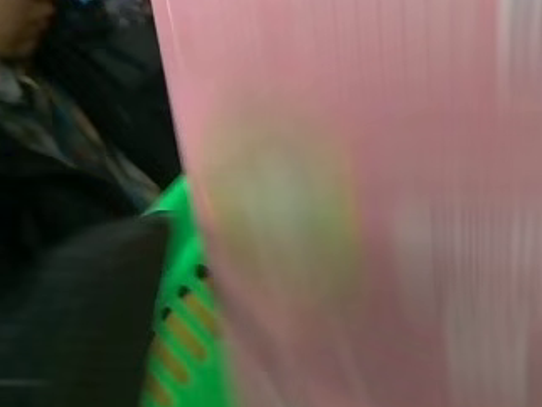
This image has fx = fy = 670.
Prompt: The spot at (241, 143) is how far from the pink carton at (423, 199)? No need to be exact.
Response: 2 centimeters

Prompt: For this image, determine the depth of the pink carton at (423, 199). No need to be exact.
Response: 7 centimeters

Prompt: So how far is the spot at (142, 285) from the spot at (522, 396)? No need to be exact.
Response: 5 centimeters

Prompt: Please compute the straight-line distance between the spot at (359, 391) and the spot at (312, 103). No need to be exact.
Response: 4 centimeters

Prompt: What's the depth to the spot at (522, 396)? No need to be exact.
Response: 8 centimeters

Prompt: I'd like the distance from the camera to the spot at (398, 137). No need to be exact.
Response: 7 centimeters

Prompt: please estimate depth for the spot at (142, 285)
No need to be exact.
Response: 9 centimeters

